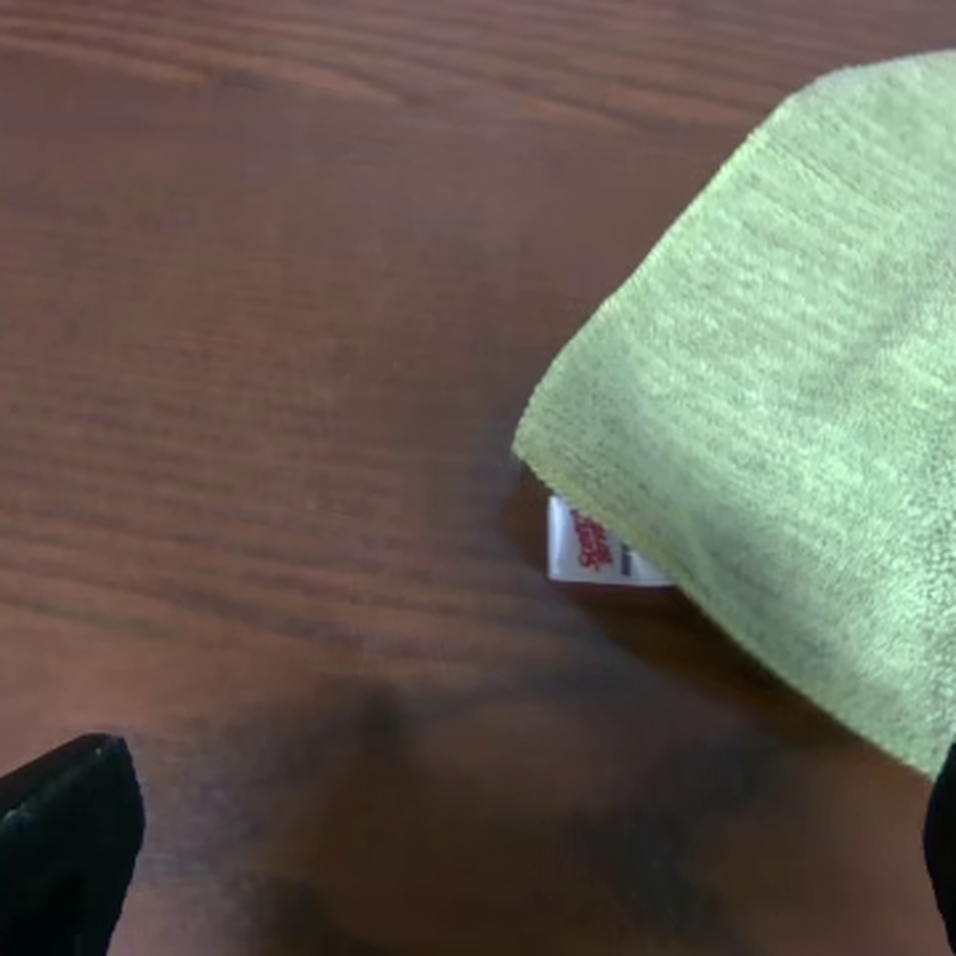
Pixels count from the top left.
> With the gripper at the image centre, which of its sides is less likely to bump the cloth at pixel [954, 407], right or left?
left
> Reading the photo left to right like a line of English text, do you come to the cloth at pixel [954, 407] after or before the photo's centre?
after
